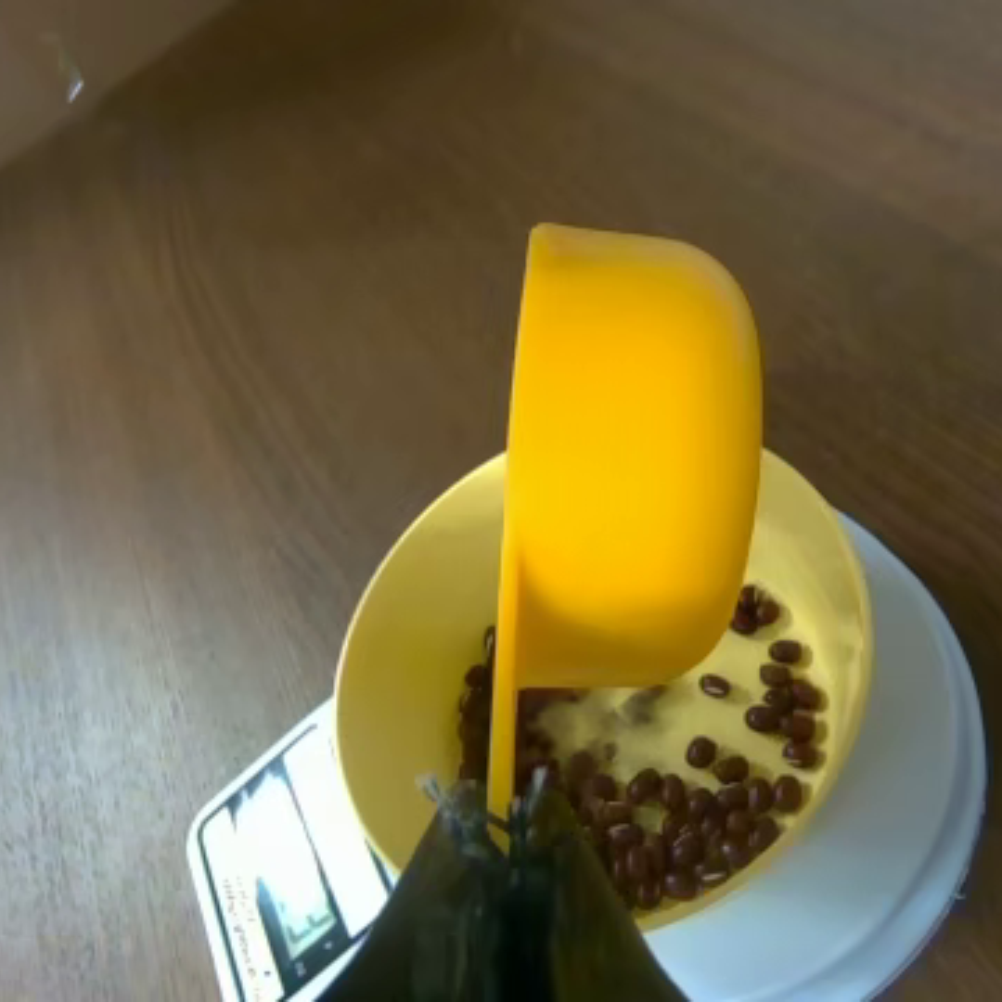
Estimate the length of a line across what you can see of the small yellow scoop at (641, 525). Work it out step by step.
Real size: about 2.9 cm
Edge pixels: (505, 517), (750, 532)
Size in pixels = sqrt((750 - 505)^2 + (532 - 517)^2) = 245 px
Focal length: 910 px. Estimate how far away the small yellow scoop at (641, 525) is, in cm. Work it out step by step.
Distance from the camera = focal length * real size / size in pixels = 910 * 2.9 / 245 = 10.8 cm
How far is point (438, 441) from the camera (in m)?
0.375
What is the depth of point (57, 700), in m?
0.376
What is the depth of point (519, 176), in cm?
46.5
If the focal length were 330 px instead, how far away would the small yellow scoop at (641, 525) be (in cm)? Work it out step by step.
Distance from the camera = focal length * real size / size in pixels = 330 * 2.9 / 245 = 3.9 cm
